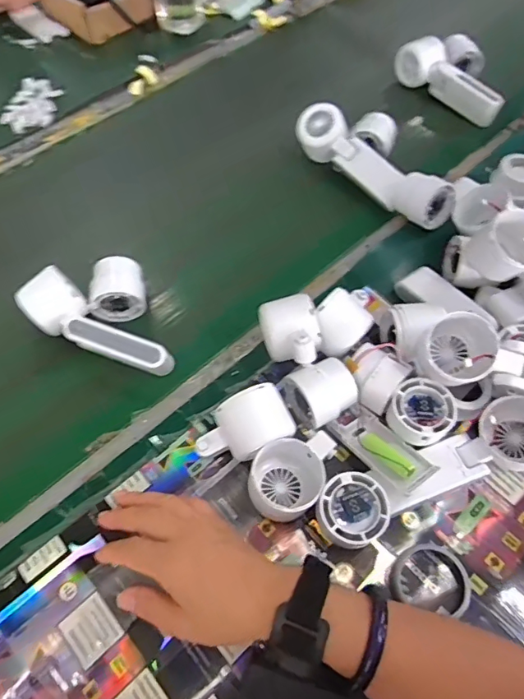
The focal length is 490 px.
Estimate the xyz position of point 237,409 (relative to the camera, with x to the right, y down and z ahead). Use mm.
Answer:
(-21, 51, 416)

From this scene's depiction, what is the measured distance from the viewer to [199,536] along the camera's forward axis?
0.359 meters

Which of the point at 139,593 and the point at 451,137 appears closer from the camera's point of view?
the point at 139,593

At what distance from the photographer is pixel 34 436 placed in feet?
1.625

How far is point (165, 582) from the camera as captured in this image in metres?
0.338

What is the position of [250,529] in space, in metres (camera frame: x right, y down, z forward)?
(-0.010, 0.153, 0.418)

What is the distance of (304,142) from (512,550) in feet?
1.693

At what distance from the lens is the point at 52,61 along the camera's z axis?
72.7 centimetres

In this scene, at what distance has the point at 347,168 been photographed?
618 mm

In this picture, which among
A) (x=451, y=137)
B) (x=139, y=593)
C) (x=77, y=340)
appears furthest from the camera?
(x=451, y=137)

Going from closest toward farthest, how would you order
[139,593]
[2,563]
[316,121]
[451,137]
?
1. [139,593]
2. [2,563]
3. [316,121]
4. [451,137]

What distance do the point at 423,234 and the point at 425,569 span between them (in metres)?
0.366

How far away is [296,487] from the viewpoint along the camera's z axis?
1.415 ft

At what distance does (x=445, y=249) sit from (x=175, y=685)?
1.597 ft

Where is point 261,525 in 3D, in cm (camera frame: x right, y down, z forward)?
(0.0, 14.9, 41.9)

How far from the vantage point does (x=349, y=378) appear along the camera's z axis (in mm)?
434

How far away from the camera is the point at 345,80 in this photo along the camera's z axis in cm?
85.8

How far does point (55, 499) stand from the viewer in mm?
422

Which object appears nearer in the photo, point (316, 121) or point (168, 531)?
point (168, 531)

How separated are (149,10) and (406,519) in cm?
83.7

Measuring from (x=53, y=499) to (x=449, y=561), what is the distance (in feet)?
1.104

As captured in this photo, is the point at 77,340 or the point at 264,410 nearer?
the point at 264,410

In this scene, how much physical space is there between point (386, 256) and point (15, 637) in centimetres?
50.2
